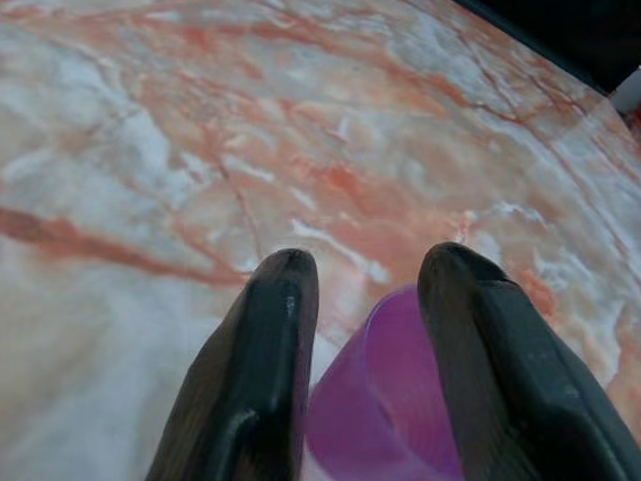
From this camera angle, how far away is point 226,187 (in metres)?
0.296

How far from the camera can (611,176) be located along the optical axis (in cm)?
61.8

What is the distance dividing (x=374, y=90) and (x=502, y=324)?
0.426 meters

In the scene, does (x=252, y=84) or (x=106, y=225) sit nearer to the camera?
(x=106, y=225)

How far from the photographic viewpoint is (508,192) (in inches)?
17.84

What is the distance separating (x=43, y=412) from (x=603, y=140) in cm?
78.9

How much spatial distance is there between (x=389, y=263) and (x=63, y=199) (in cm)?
20.1

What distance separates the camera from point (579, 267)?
1.398 feet

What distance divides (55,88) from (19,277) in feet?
0.447

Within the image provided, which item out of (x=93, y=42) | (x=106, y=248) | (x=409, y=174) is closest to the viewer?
(x=106, y=248)

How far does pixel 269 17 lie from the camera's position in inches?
18.08

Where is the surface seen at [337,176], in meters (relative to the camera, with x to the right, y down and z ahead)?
(0.013, -0.048, 0.351)

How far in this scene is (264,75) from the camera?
392mm

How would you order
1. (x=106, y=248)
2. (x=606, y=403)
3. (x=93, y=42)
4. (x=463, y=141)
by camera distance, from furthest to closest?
(x=463, y=141), (x=93, y=42), (x=106, y=248), (x=606, y=403)

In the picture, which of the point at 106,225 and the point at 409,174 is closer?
the point at 106,225

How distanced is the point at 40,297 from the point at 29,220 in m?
0.044

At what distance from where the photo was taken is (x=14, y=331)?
198 millimetres

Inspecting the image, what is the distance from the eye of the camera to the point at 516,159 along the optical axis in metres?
0.507

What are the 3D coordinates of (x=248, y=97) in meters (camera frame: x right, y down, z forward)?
(-0.056, -0.112, 0.364)

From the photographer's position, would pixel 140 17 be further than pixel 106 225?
Yes

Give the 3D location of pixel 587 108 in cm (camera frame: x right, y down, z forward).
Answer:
(45.9, -22.6, 77.0)

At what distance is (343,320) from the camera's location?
0.273m
